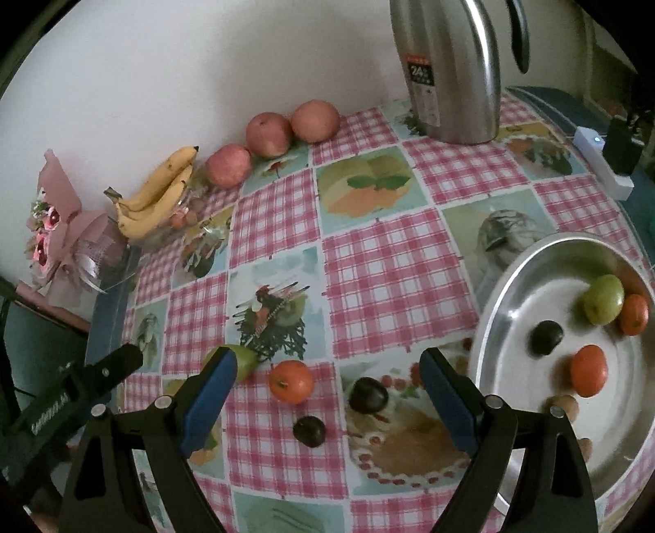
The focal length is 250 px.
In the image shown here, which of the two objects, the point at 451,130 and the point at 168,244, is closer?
the point at 451,130

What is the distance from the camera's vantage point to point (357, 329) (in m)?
0.212

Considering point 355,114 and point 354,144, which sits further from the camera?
point 355,114

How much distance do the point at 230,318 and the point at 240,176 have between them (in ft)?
0.774

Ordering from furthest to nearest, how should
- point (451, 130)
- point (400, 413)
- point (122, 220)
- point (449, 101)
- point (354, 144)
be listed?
point (122, 220) → point (354, 144) → point (451, 130) → point (449, 101) → point (400, 413)

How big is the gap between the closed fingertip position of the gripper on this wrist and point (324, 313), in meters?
0.101

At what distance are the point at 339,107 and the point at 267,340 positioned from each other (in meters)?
0.384

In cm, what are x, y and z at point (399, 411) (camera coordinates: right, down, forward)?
(5.7, 10.1, 17.1)

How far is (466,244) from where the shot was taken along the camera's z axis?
8.00 inches

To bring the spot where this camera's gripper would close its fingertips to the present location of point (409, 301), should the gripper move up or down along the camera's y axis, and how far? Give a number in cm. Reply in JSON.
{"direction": "up", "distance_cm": 2.0}

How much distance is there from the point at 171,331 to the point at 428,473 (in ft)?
1.144

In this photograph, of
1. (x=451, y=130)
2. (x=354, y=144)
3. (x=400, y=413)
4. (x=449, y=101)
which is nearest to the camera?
(x=400, y=413)

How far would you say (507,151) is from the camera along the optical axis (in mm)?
223

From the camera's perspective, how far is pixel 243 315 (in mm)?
265

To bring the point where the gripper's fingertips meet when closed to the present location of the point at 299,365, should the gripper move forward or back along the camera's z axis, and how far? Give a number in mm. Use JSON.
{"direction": "forward", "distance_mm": 64}

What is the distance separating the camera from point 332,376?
0.202 meters

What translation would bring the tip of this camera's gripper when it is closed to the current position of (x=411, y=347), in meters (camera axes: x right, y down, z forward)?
(0.067, 0.016, 0.059)

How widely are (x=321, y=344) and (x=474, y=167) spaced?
25.6 centimetres

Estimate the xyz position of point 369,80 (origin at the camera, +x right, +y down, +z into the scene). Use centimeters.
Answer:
(7.2, -33.3, 31.5)

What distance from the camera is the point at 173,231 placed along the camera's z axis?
39.7 centimetres

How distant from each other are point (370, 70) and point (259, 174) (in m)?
0.261

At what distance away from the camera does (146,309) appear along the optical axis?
349 millimetres

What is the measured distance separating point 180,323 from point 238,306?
10.8 cm

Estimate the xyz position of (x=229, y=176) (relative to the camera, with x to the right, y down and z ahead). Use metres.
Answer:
(-0.155, -0.169, 0.357)

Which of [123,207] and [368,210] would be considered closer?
[368,210]

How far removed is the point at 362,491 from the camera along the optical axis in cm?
14.9

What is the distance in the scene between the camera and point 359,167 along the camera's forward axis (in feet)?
0.954
